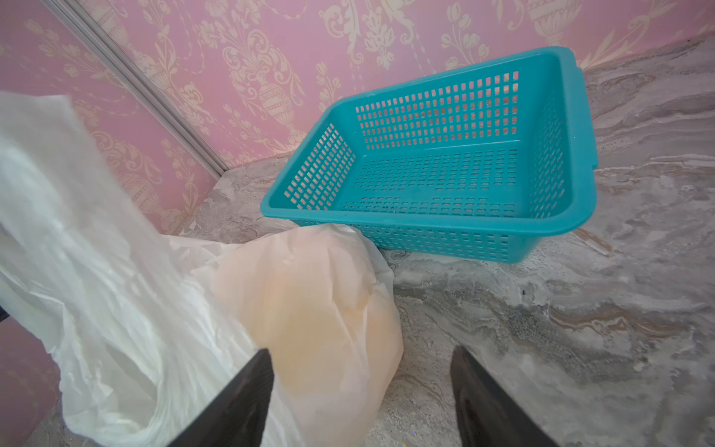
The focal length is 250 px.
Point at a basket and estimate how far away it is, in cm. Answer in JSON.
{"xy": [453, 162], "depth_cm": 40.9}
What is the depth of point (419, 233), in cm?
26.6
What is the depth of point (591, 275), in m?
0.24
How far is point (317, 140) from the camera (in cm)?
44.0
